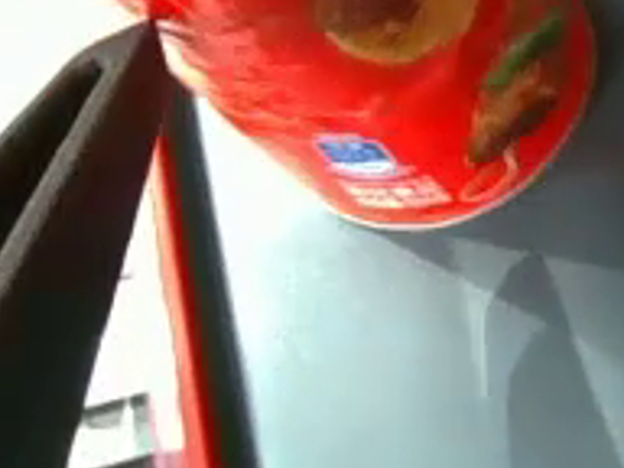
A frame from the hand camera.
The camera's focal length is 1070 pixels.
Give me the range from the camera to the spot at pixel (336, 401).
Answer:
19.4 cm
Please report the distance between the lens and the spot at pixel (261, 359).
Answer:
20.0 cm
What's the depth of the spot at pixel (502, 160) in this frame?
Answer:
17.4 cm
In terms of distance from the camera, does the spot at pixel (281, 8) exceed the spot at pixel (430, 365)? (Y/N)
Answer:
N
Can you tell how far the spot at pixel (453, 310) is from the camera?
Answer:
19.1 cm
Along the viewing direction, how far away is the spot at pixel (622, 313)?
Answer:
18.1 cm
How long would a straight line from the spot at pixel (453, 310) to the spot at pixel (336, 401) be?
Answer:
2.6 cm
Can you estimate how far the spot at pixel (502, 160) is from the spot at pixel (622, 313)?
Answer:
3.5 cm
